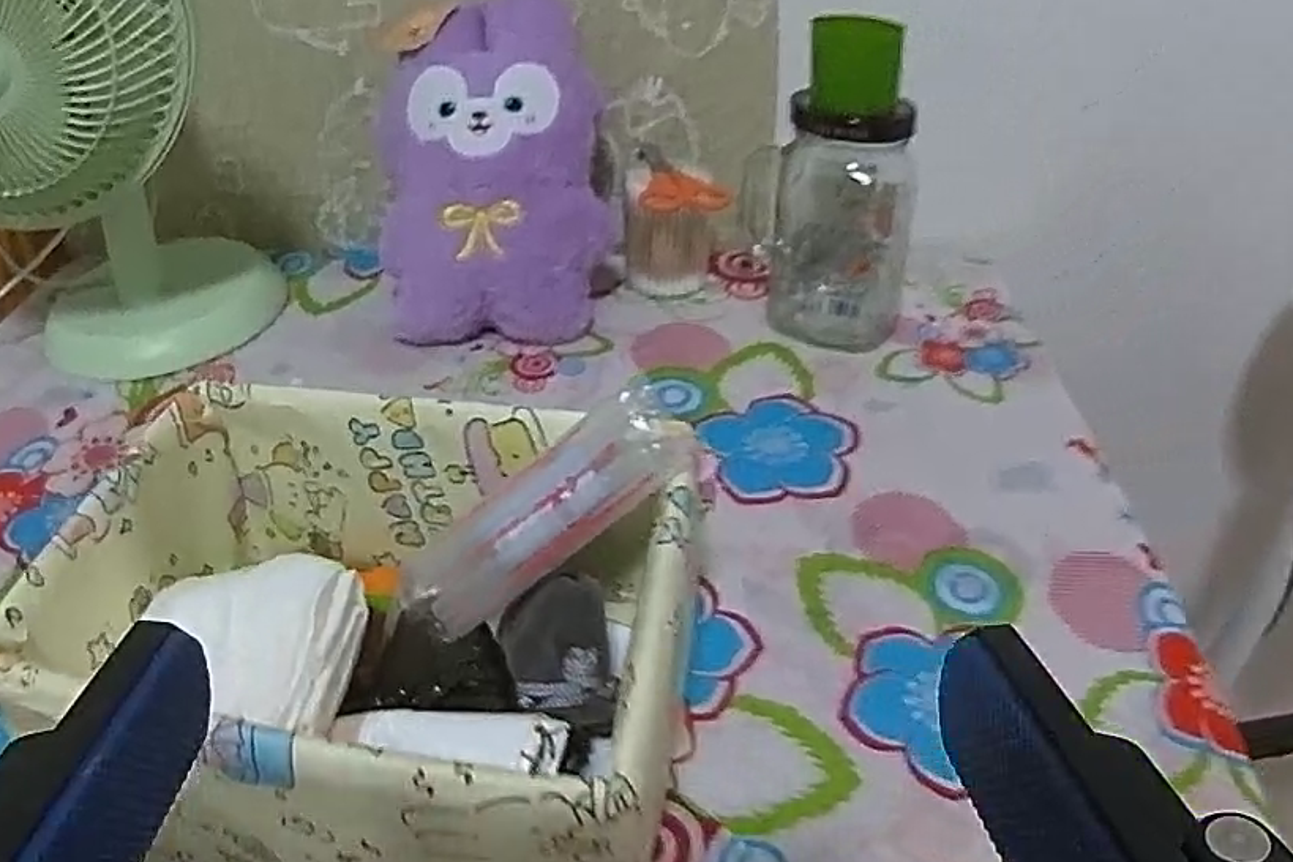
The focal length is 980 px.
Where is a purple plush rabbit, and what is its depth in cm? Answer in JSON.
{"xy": [487, 187], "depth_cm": 54.2}
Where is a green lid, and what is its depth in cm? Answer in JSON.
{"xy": [856, 65], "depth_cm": 47.8}
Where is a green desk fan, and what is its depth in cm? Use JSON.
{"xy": [13, 76], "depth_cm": 41.0}
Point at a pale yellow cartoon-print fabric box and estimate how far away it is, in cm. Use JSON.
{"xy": [423, 826], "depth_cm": 21.8}
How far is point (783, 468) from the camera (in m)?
0.461
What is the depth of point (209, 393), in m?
0.354
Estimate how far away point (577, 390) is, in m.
0.526
